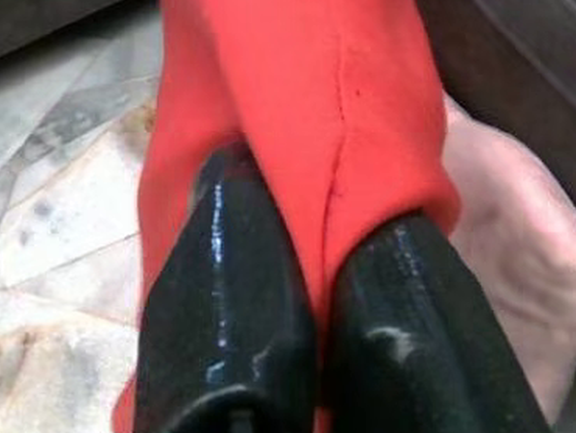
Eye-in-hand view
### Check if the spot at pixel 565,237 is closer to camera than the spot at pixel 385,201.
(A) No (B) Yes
(A) No

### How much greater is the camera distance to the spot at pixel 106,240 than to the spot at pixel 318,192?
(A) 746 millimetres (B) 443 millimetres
(A) 746 millimetres

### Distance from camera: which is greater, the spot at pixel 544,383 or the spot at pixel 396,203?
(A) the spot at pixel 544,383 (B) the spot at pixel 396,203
(A) the spot at pixel 544,383

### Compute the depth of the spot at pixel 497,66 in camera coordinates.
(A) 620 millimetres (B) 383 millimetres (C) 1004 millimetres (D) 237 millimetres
(B) 383 millimetres

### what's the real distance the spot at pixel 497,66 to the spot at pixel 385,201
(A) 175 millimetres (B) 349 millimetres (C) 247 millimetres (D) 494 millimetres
(B) 349 millimetres

